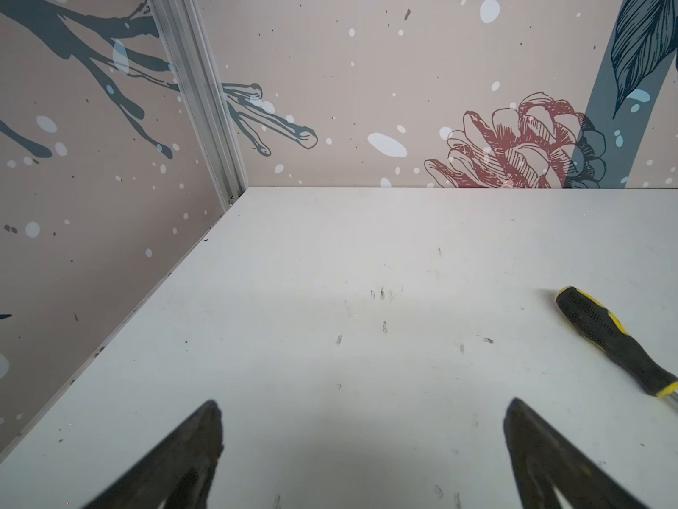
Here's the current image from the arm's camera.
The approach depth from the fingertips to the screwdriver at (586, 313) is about 11.1 cm.
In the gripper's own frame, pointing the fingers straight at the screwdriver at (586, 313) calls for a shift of 17.6 cm right and 5.2 cm down.
